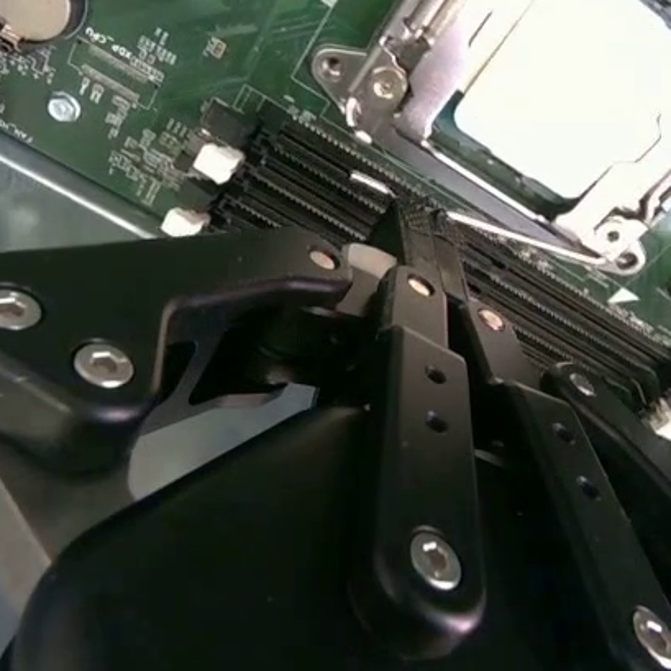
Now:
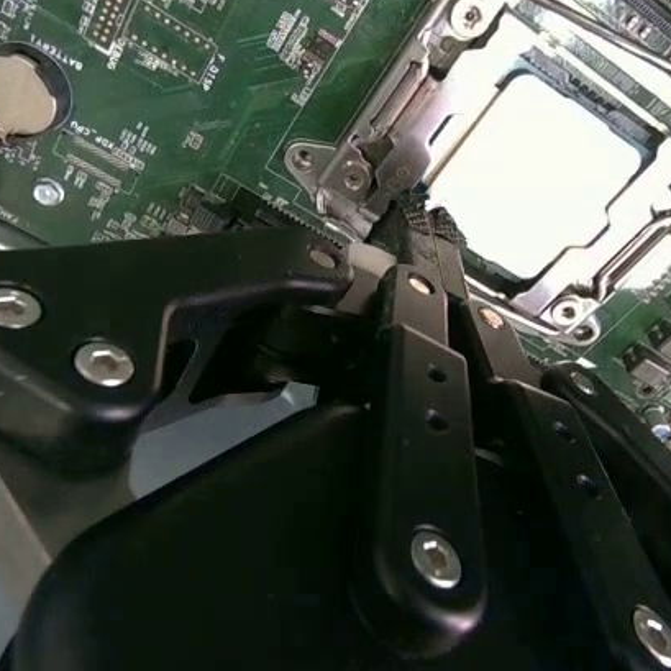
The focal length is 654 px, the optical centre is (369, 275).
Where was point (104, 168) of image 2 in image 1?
[121, 80]
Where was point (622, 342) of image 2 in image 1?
[668, 271]
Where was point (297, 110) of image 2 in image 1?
[326, 12]
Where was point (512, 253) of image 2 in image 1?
[554, 172]
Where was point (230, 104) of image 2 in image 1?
[254, 5]
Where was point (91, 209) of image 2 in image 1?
[108, 126]
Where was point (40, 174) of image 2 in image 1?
[54, 88]
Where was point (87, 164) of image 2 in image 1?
[104, 77]
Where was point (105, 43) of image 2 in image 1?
out of view
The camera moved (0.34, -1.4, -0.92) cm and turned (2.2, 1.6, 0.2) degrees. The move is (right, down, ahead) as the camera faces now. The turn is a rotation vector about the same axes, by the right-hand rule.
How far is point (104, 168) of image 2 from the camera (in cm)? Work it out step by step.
In image 1: (121, 80)
Lens distortion: small
Without the rotation = (121, 80) rotated by (-2.2, -1.6, -0.2) degrees = (102, 106)
Shift in y = 106 - 168 = -62 px
Pixels from centre = 106 - 275 = -169 px
Depth = (focal length * move down - pixels from centre * move ahead) / shift = (654 * (-1.4) - (-169) * (-0.92)) / (-62) = (-915.6 - 155.48) / (-62) = -1071.08 / (-62) = 17.3 cm
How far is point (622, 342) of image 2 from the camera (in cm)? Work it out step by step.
In image 1: (668, 271)
Lens distortion: small
Without the rotation = (668, 271) rotated by (-2.2, -1.6, -0.2) degrees = (646, 295)
Shift in y = 295 - 342 = -47 px
Pixels from centre = 295 - 275 = 20 px
Depth = (focal length * move down - pixels from centre * move ahead) / shift = (654 * (-1.4) - 20 * (-0.92)) / (-47) = (-915.6 - (-18.4)) / (-47) = -897.2 / (-47) = 19.1 cm
